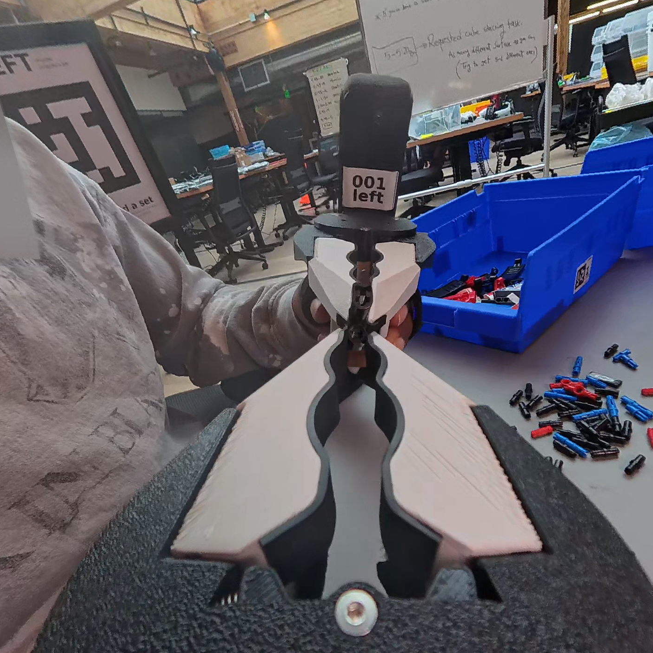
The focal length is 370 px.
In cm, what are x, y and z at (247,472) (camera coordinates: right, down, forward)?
(-1.6, 3.1, 7.6)

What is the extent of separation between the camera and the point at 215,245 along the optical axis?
3.725 metres

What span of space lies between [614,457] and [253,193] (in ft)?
15.953

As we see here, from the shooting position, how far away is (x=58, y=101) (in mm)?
661

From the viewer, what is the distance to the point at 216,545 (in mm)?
62

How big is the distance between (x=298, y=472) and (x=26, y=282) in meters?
0.283

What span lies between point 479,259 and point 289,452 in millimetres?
589

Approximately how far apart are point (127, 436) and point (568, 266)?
0.413 m

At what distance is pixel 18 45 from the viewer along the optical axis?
2.049ft

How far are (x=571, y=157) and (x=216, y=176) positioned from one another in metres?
4.287

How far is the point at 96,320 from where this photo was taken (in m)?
0.311

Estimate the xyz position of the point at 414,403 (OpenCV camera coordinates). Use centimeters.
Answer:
(2.3, 2.0, 9.4)

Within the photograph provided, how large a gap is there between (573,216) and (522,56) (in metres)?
2.063

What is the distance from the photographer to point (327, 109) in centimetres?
226.6

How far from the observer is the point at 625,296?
384 millimetres

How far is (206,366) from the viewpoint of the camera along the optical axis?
43.9 centimetres

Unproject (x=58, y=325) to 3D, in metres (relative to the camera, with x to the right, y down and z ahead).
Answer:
(-0.183, 0.002, 0.280)

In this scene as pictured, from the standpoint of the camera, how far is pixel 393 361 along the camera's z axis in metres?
0.113
